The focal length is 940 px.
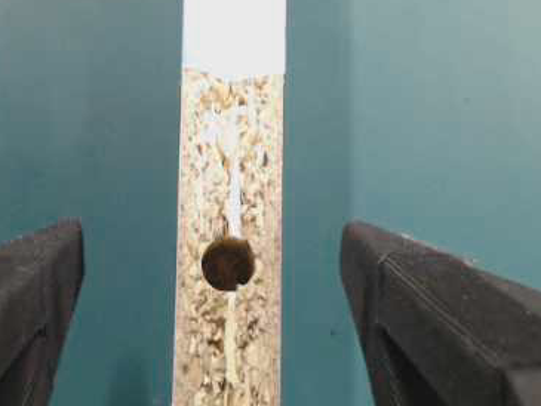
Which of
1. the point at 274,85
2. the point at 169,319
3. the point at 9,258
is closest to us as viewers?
the point at 9,258

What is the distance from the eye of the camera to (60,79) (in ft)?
0.630

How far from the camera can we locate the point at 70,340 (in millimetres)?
184

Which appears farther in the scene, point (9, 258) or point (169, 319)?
point (169, 319)

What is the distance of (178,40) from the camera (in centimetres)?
19.6

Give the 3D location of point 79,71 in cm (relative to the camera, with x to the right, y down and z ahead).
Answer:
(-3.9, -2.7, 19.3)

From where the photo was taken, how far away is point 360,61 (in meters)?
0.201

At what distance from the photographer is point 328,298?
0.191 m

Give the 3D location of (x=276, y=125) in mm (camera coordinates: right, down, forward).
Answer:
(1, -12, 150)

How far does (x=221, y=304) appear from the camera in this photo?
0.145 metres

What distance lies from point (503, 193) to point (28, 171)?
0.097m

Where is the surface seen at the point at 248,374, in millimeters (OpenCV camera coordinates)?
(-3, 26, 143)

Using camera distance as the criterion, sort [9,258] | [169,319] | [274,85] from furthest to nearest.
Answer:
[169,319]
[274,85]
[9,258]

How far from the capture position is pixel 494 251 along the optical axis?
0.647ft

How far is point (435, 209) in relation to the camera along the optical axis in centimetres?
19.7

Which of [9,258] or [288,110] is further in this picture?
[288,110]

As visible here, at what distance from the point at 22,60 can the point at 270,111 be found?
6.8 cm

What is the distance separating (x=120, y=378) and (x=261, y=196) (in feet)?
0.187

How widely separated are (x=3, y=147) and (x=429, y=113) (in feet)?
0.290

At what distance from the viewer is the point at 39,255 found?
131 millimetres

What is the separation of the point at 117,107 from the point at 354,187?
2.02 inches

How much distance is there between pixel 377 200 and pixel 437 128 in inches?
0.80
